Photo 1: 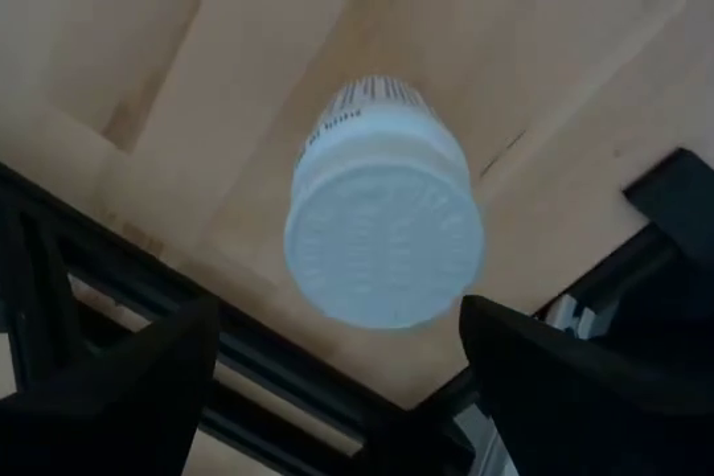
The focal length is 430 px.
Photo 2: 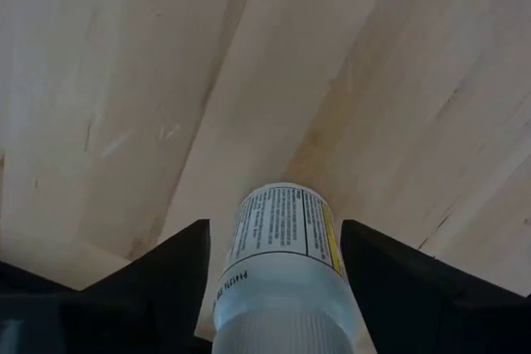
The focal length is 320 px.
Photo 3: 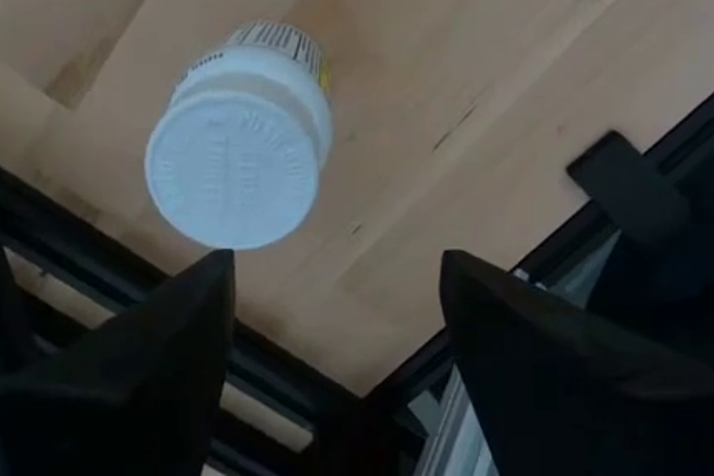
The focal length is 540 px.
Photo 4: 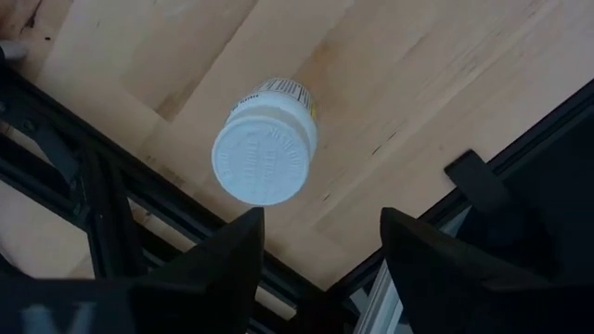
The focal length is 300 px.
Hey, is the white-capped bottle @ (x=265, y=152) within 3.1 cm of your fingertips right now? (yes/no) No.
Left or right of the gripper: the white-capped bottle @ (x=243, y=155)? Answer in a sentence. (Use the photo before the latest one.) That's left.
